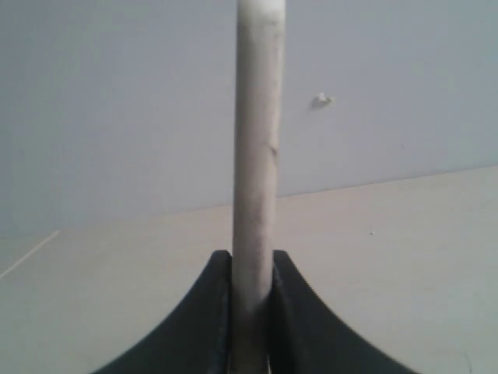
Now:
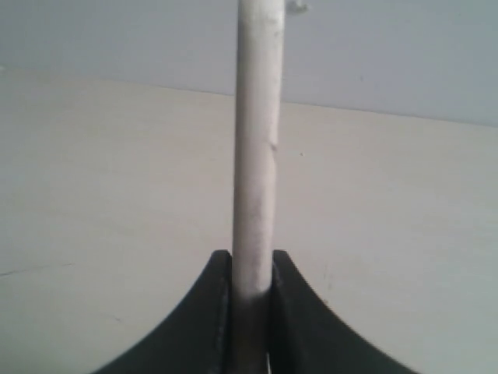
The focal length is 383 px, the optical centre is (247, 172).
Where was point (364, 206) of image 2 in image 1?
[462, 267]
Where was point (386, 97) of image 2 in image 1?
[430, 157]
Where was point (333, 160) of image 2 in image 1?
[404, 229]
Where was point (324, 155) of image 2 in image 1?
[393, 227]
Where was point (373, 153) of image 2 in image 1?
[443, 212]
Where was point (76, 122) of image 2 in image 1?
[134, 261]
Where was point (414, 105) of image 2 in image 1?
[462, 157]
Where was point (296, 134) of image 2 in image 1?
[353, 215]
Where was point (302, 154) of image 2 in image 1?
[369, 232]
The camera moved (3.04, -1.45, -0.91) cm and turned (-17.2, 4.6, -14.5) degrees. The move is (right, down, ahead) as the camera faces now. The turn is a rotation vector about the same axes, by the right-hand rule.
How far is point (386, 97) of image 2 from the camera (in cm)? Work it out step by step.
In image 1: (430, 157)
Lens distortion: small
Corrected for the turn = (430, 157) rotated by (17.2, -4.6, 14.5) degrees = (413, 85)
Disparity in x = 413 − 386 = 27 px
Pixels from centre = 413 − 247 = 166 px
Depth = (focal length × move right − pixels from centre × move ahead) ÷ disparity = (383 × 3.04 − 166 × (-0.91)) ÷ 27 = (1164.32 − (-151.06)) ÷ 27 = 1315.38 ÷ 27 = 48.7 cm
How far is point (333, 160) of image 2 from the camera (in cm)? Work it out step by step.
In image 1: (404, 229)
Lens distortion: small
Corrected for the turn = (404, 229) rotated by (17.2, -4.6, 14.5) degrees = (363, 147)
Disparity in x = 363 − 333 = 30 px
Pixels from centre = 363 − 247 = 116 px
Depth = (focal length × move right − pixels from centre × move ahead) ÷ disparity = (383 × 3.04 − 116 × (-0.91)) ÷ 30 = (1164.32 − (-105.56)) ÷ 30 = 1269.88 ÷ 30 = 42.3 cm
